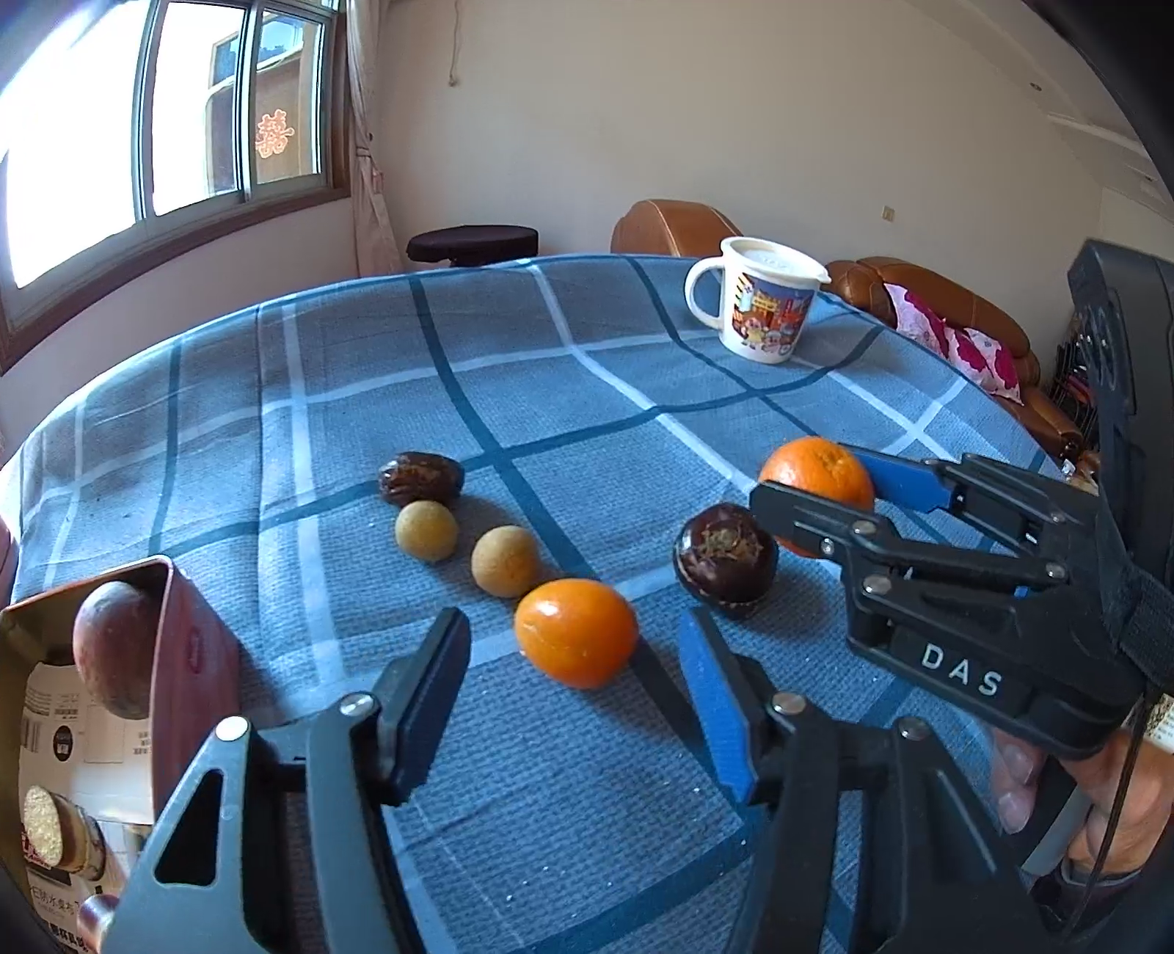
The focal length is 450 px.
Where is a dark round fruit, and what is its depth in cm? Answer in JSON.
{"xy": [725, 558], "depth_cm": 16.1}
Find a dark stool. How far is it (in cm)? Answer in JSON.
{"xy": [474, 244], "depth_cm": 162.9}
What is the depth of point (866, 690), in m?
0.141
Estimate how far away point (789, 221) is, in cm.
190.1
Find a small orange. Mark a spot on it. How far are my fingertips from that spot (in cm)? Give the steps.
Where the fingertips would meet: at (573, 619), depth ≈ 13.1 cm
Small orange: at (577, 631), depth ≈ 13.1 cm
Forward = object depth - fingertip depth = 13.1 - 13.1 = 0.0 cm
Right of the fingertips ≈ 0.1 cm
Down from the fingertips ≈ 0.4 cm
Straight-line distance = sqrt(forward^2 + right^2 + down^2) = sqrt(0.0^2 + 0.1^2 + 0.4^2) = 0.4 cm
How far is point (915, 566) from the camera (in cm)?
8.8
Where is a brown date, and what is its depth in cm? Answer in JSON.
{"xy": [420, 477], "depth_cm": 17.8}
